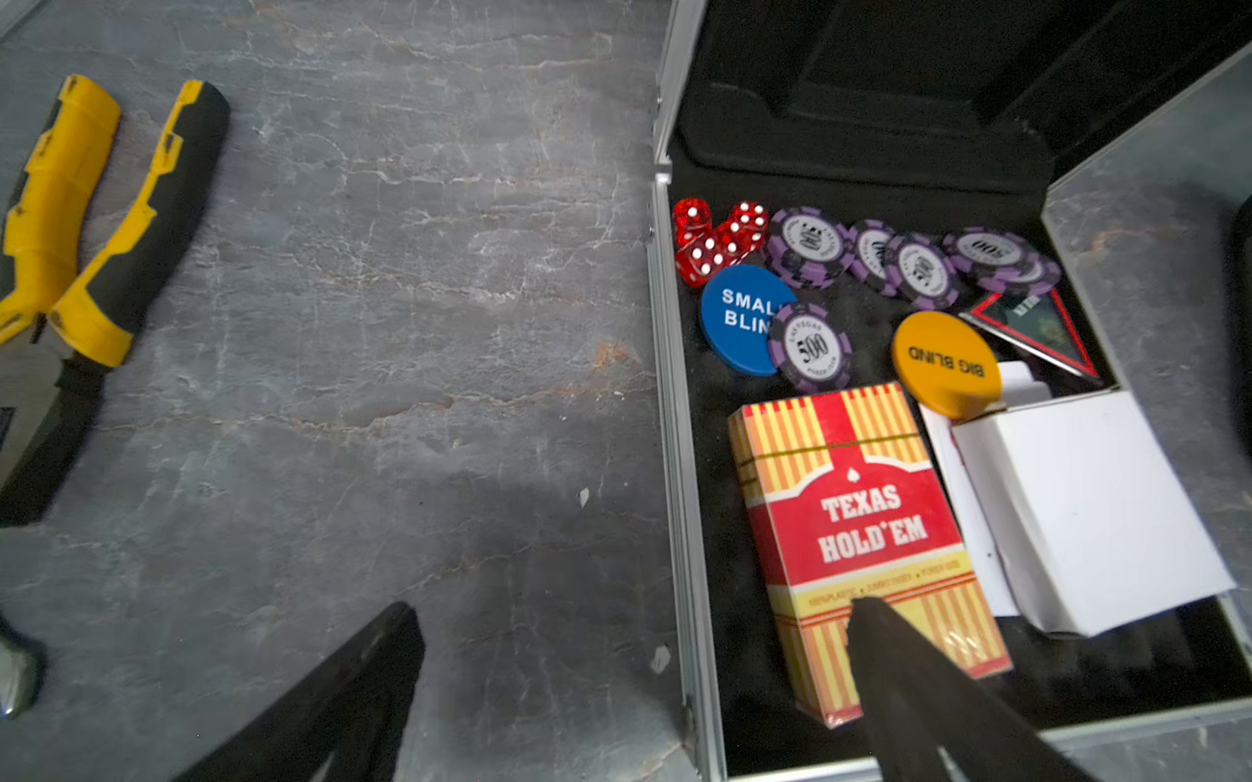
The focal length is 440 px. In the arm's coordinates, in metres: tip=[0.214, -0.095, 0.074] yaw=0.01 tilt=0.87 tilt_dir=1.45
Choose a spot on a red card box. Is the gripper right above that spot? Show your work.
Red card box: at (861, 542)
Where the gripper would land: (601, 606)
Gap right in the picture ≈ 0.081 m
Gap up in the picture ≈ 0.019 m
Picture right, in the arm's axes = (cos(yaw), sin(yaw)) = (cos(0.01), sin(0.01)) = (1.000, 0.010)
Picture up, in the arm's axes = (-sin(yaw), cos(yaw)) = (-0.010, 1.000)
Move = gap right × picture right + gap up × picture up = 0.081 × (1.000, 0.010) + 0.019 × (-0.010, 1.000) = (0.081, 0.020) m
Target = tip + move = (0.214, -0.095) + (0.081, 0.020) = (0.295, -0.075) m
Length of the move = √(0.081² + 0.020²) = 0.083 m
Lined up (within 0.02 m)? 0.083 ≥ 0.02, so no
